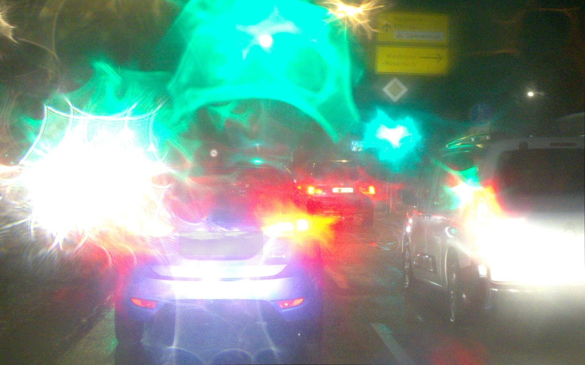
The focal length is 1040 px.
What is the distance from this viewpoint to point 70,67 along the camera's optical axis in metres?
48.0

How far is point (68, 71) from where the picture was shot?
47958mm

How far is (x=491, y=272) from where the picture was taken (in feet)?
29.1

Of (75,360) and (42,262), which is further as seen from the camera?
(42,262)

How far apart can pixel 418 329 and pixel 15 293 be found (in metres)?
4.61

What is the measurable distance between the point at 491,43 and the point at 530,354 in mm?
20754

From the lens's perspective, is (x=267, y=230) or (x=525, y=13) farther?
(x=525, y=13)

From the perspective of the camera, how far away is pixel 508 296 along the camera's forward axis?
883 centimetres

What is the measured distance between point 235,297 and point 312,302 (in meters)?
0.59

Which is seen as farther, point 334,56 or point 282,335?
point 334,56

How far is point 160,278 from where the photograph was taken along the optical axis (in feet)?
26.0

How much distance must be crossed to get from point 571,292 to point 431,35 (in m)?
24.5

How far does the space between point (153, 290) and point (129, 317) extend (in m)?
0.26

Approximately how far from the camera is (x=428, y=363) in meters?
8.61

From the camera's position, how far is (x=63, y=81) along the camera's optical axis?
157 feet

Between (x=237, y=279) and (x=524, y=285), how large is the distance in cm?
254

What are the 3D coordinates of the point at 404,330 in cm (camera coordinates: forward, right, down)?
(833, 91, 120)

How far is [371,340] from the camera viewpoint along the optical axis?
29.4ft

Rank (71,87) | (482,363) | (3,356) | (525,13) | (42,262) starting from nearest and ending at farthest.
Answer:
(3,356) → (482,363) → (42,262) → (525,13) → (71,87)

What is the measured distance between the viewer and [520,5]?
92.9ft

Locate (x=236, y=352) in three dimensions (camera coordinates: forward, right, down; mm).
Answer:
(7893, -410, 1308)

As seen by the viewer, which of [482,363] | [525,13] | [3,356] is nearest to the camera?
[3,356]

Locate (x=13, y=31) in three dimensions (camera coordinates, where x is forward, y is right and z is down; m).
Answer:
(6.61, -1.76, -0.93)
